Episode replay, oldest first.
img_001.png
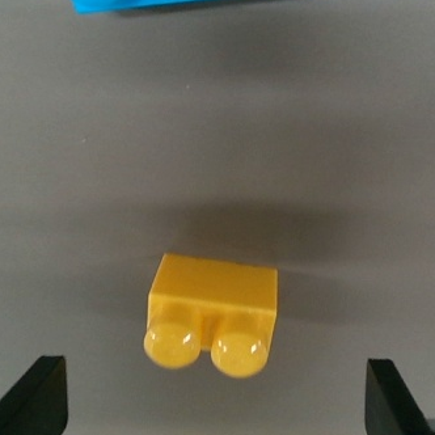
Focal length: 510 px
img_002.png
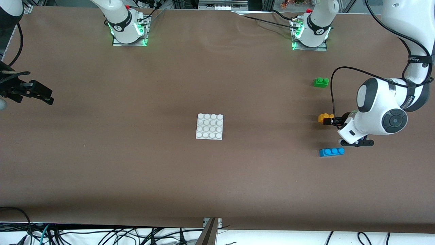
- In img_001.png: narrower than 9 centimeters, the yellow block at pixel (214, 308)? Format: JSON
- {"answer": true}
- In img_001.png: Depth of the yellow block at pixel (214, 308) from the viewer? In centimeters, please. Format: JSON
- {"answer_cm": 24}
